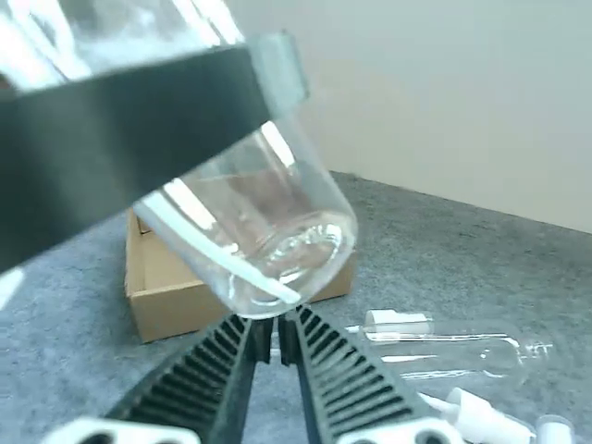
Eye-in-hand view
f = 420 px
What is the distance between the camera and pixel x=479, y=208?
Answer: 44.1 cm from the camera.
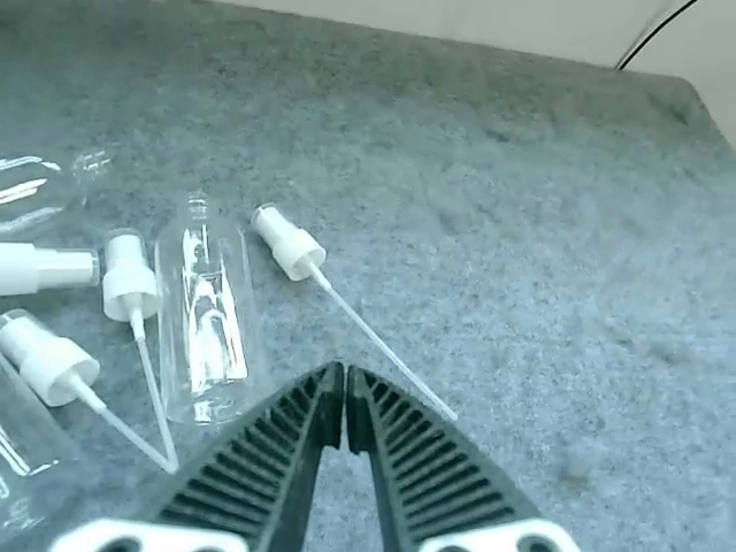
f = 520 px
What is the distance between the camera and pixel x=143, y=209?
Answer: 27.5 cm from the camera.
